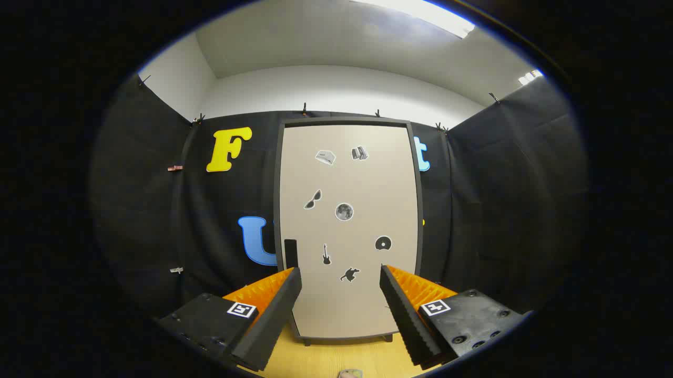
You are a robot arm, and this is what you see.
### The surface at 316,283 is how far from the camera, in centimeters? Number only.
39

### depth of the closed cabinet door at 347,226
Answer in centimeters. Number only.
41

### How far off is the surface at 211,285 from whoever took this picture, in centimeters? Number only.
72

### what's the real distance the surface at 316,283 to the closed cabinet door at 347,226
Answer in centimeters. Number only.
19

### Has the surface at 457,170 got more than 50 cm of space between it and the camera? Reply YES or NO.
YES

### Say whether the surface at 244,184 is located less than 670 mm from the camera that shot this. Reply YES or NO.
NO

